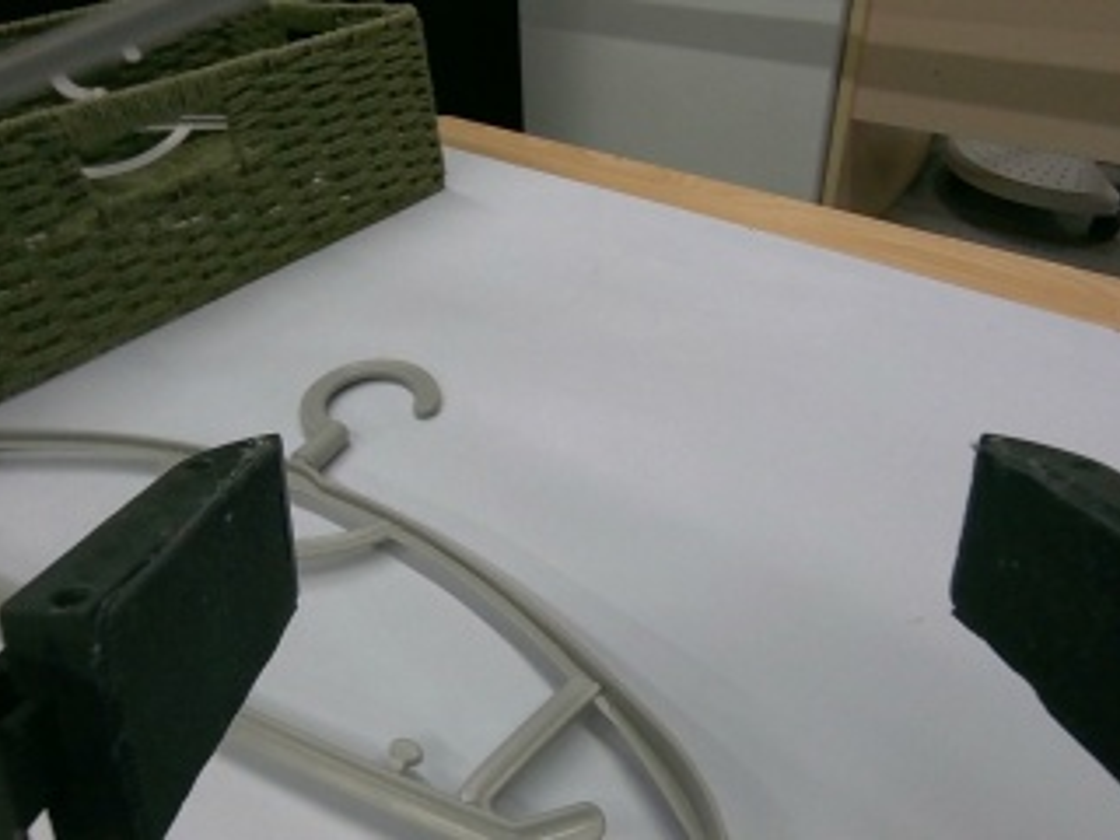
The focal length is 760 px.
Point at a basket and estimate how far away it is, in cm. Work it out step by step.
Pixel: (1, 264)
Edge pixels: (73, 102), (154, 322)
Apparent span = sqrt((154 - 73)**2 + (322 - 102)**2) = 234 px
Real span ~ 11.5 cm
Distance = focal length * real span / apparent span = 760 * 11.5 / 234 = 37.4 cm
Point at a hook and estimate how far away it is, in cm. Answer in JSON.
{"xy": [327, 435], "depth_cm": 33.2}
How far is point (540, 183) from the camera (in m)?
0.550
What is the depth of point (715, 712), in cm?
23.1
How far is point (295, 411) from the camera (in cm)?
36.1
